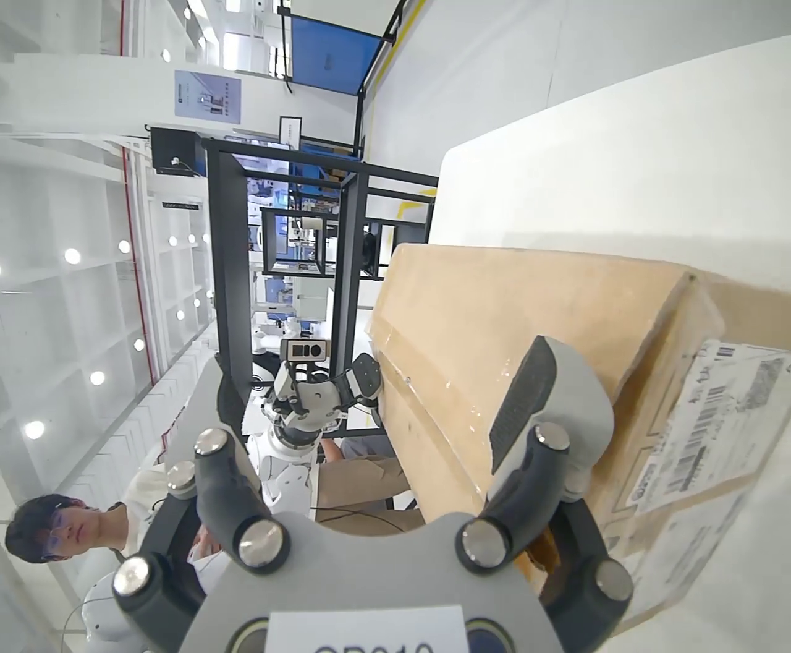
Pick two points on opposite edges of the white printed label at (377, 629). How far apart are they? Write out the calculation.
True size ≈ 3.0 cm
Edge pixels: (269, 629), (465, 629)
Size in the image = 465 − 269 = 196 px
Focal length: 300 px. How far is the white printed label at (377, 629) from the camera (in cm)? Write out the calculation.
Depth = focal length × true size ÷ size in the image = 300 × 3.0 ÷ 196 = 4.6 cm
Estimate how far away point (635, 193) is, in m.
0.242
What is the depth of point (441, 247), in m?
0.241
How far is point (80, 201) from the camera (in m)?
3.614
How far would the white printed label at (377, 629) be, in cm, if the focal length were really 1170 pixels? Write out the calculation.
Depth = focal length × true size ÷ size in the image = 1170 × 3.0 ÷ 196 = 17.9 cm
